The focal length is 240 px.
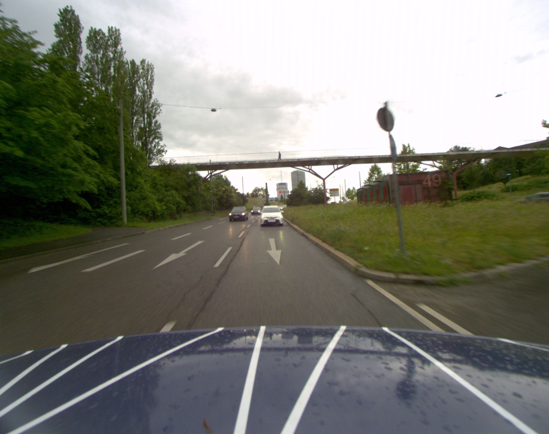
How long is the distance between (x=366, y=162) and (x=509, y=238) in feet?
109

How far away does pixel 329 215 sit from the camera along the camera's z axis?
54.7 ft

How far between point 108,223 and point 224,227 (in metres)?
10.2

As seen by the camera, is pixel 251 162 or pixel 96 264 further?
pixel 251 162

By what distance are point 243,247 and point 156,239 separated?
620 centimetres

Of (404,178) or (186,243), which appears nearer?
(186,243)

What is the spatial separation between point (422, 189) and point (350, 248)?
13920 millimetres

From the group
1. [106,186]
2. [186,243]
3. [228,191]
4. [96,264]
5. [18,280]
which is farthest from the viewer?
[228,191]

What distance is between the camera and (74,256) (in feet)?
29.1

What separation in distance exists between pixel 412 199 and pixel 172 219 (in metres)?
23.5

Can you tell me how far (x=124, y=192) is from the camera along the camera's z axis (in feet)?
66.4

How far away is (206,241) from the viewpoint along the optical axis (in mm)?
11643

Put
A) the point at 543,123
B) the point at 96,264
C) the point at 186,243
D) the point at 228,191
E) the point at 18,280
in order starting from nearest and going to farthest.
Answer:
the point at 18,280 < the point at 96,264 < the point at 186,243 < the point at 543,123 < the point at 228,191

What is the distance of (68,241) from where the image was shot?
11776 millimetres

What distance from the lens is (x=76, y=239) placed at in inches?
487

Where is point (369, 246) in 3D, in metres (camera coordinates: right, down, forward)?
(3.04, 0.93, 7.84)

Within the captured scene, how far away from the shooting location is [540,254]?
6.24m

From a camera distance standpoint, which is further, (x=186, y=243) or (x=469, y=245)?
(x=186, y=243)

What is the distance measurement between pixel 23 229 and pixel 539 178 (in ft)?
243

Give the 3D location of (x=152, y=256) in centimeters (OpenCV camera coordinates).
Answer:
(-444, 140, 848)

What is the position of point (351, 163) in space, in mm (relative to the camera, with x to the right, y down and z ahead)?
(11523, -8186, 36248)

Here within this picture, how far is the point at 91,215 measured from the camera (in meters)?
19.2

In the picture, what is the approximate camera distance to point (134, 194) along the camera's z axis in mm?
21800
